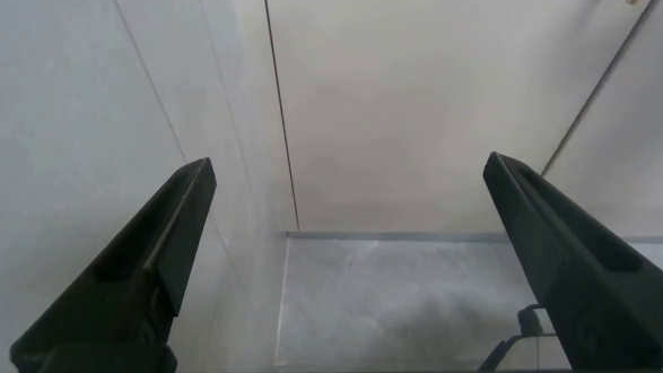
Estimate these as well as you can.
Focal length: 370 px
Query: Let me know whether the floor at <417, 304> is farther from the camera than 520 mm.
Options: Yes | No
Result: Yes
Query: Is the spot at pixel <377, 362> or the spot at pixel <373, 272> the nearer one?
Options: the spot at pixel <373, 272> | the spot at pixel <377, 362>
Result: the spot at pixel <377, 362>
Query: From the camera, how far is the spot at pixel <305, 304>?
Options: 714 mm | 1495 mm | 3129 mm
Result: 714 mm
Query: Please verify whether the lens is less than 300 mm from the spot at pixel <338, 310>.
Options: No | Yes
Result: No
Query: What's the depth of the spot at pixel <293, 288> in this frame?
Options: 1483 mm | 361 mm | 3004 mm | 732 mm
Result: 732 mm
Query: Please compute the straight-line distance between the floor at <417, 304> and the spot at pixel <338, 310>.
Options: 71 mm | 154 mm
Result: 154 mm
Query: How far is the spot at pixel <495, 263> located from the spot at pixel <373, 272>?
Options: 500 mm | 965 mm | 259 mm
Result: 259 mm
